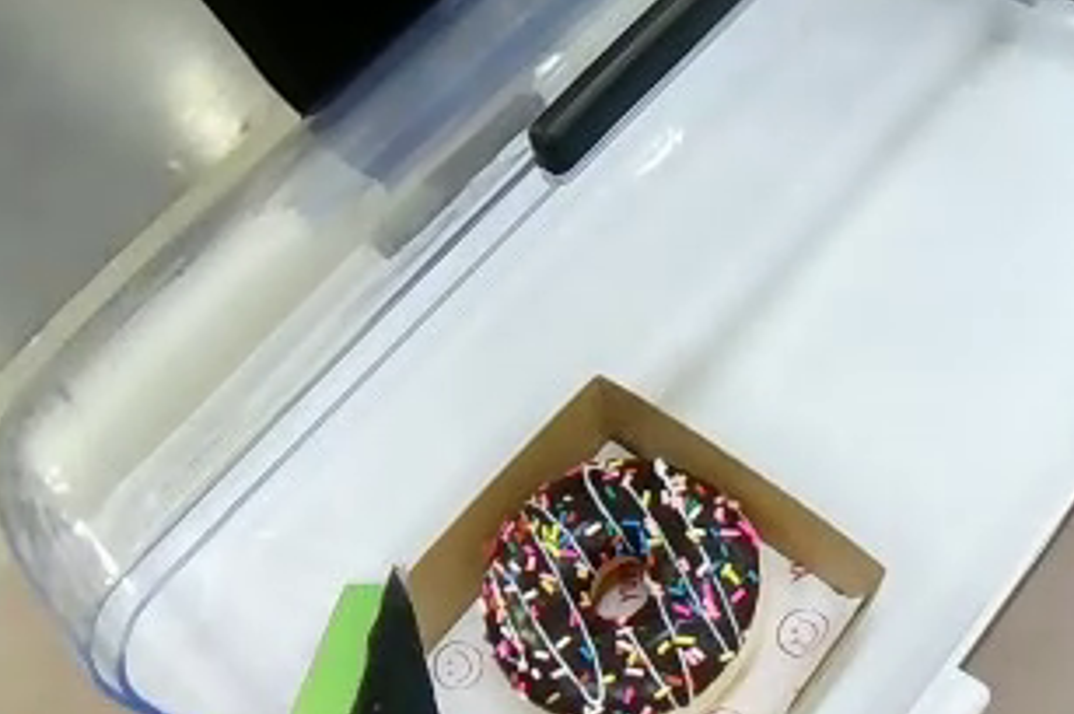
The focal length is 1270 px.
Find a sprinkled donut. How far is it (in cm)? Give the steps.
Location: (624, 572)
Edge pixels: (520, 692), (718, 494)
Apparent span = sqrt((718 - 520)^2 + (692 - 494)^2) = 280 px
Actual span ≈ 9.2 cm
Depth = focal length * actual span / apparent span = 1270 * 9.2 / 280 = 41.7 cm
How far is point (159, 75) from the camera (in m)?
2.011
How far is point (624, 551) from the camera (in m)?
0.400
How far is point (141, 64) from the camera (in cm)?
203.4
